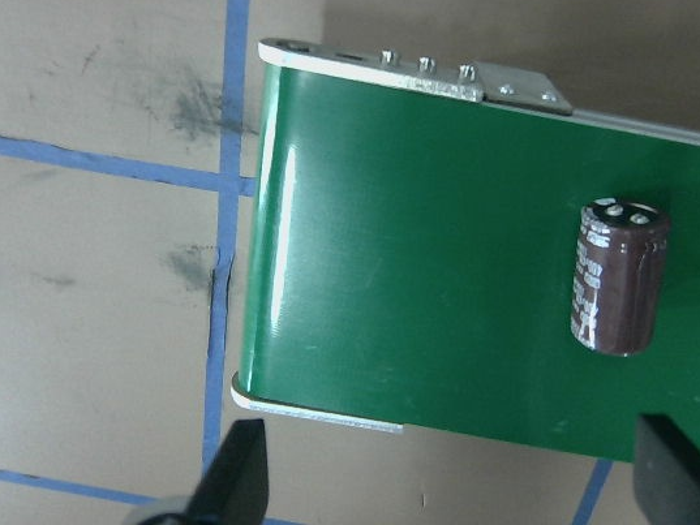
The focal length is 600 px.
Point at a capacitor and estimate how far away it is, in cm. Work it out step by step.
Location: (622, 237)
Endpoints: (605, 353), (629, 200)
Size in pixels = √((629 - 605)² + (353 - 200)²) = 155 px
Real size ≈ 5.8 cm
Depth = focal length · real size / size in pixels = 600 · 5.8 / 155 = 22.5 cm
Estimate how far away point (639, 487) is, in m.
0.143
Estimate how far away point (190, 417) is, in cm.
37.1
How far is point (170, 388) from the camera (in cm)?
36.3
